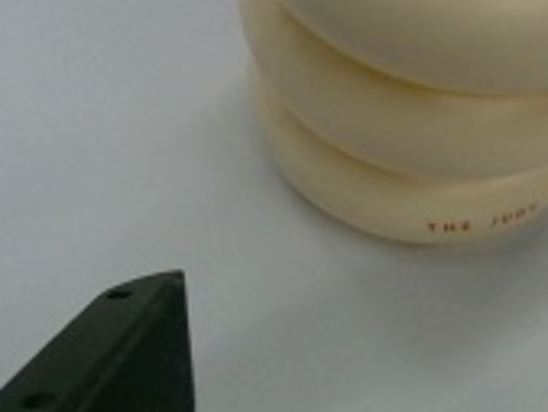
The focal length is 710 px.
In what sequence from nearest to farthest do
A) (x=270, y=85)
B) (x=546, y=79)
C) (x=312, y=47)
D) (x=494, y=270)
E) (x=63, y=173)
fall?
(x=546, y=79)
(x=312, y=47)
(x=270, y=85)
(x=494, y=270)
(x=63, y=173)

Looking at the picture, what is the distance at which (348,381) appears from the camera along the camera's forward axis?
181 millimetres

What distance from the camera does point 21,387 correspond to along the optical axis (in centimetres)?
7.3

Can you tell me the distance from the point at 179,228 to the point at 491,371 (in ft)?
0.313

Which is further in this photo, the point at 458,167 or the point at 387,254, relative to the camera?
the point at 387,254

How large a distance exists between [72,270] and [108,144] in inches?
1.65

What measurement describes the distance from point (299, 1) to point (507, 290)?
10.2 centimetres

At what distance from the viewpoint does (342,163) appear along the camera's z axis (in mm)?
179

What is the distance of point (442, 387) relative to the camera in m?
0.178

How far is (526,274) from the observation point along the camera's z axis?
19.4 centimetres

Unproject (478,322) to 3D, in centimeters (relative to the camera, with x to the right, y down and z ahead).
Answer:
(5.7, 3.2, 18.8)

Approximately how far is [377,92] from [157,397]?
8.6cm

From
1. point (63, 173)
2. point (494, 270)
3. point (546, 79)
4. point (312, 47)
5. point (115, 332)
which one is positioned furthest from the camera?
point (63, 173)

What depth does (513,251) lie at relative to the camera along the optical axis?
0.651 ft

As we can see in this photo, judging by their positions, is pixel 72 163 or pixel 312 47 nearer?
pixel 312 47

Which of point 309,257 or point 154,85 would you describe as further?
point 154,85

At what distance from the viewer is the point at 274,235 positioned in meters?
0.203

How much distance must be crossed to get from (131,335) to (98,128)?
15.1cm

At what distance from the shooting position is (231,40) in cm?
24.1

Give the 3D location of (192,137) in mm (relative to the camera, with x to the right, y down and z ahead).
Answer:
(-23, -20, 222)

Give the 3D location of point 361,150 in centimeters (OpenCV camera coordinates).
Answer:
(2.1, -1.3, 16.5)

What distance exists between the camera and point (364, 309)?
0.626ft

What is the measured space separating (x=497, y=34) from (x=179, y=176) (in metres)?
0.115
